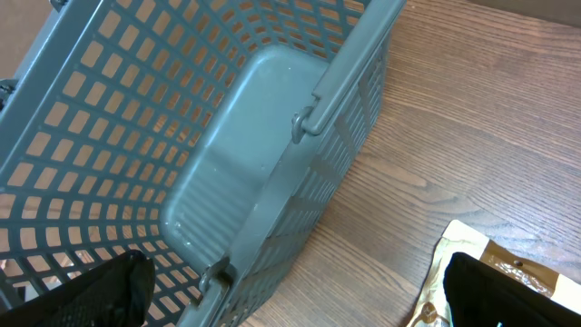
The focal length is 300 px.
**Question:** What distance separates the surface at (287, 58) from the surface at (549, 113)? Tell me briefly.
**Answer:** Looks like 0.354 m.

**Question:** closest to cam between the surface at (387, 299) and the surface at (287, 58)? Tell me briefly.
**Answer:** Looks like the surface at (387, 299).

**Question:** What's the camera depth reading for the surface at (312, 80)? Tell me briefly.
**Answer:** 0.443 m, roughly.

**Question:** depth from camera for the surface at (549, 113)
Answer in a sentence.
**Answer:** That's 0.355 m.

